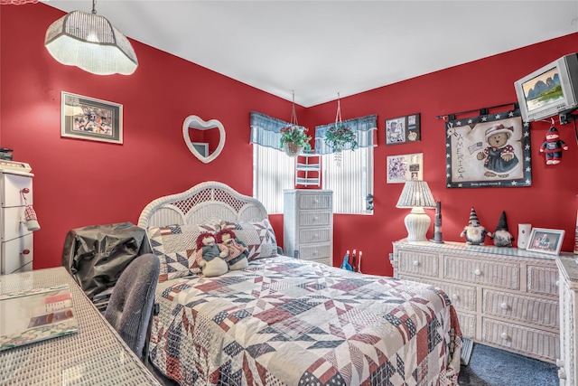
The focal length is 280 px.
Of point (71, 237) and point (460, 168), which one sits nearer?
point (71, 237)

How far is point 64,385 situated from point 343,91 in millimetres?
3759

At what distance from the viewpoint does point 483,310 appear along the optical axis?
2.43 metres

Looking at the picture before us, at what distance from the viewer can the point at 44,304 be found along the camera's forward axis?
112 cm

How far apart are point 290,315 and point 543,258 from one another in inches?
83.0

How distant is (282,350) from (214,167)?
232 centimetres

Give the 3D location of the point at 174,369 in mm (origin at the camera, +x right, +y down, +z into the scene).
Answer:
(-707, 1089, 1719)

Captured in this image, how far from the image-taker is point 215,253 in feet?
7.57

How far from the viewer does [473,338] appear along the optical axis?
246cm

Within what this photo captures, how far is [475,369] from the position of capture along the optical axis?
85.2 inches

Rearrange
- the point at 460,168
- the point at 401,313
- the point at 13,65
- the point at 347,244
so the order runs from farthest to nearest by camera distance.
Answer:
the point at 347,244, the point at 460,168, the point at 13,65, the point at 401,313

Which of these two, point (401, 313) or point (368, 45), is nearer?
point (401, 313)

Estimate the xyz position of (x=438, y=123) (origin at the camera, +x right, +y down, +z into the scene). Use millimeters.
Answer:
(1667, -776, 3100)

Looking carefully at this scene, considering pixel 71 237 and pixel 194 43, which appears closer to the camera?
pixel 71 237

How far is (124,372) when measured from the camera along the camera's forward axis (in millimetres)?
673

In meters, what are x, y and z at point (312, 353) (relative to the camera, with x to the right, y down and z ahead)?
(0.09, 0.66, 1.14)

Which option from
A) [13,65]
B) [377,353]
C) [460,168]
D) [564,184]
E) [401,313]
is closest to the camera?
[377,353]

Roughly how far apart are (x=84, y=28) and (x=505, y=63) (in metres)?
3.42

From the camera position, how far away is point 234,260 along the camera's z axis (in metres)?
2.40

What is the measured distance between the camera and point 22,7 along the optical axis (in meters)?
1.96

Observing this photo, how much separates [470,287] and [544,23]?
228 cm

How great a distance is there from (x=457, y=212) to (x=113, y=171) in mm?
3382

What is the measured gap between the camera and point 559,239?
2.26 m
